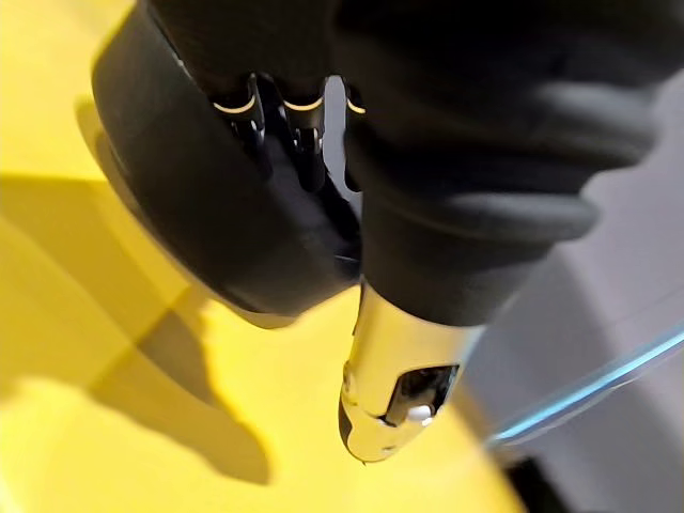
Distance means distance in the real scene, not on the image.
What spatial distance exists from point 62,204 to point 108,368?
5.1 cm

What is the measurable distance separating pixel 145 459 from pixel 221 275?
0.053m

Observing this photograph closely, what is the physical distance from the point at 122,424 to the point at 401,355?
67 millimetres

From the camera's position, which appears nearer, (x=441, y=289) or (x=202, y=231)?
(x=441, y=289)

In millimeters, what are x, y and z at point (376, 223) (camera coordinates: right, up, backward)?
(5, 8, -62)

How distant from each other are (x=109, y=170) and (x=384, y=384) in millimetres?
116

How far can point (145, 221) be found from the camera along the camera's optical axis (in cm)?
10.5

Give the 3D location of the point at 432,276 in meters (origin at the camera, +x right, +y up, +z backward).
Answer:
(0.016, -0.002, -0.062)

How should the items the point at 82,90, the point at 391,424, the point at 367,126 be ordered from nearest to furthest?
the point at 367,126 < the point at 391,424 < the point at 82,90

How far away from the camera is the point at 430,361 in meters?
0.075

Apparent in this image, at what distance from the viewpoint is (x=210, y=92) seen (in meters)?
0.085

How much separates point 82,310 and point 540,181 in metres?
0.107

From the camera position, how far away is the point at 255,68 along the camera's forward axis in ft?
0.232

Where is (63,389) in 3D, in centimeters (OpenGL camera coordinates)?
(-6.3, -2.7, -7.0)

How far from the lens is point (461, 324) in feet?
0.226

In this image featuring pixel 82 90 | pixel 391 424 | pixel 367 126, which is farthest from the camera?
pixel 82 90

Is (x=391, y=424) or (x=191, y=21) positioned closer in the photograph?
(x=191, y=21)

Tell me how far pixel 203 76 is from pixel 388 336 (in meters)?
0.076

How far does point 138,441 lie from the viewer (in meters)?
0.076

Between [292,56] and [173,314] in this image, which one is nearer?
[292,56]

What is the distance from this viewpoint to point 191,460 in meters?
0.084

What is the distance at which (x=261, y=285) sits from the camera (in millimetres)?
111

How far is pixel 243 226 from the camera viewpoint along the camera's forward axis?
0.106 metres
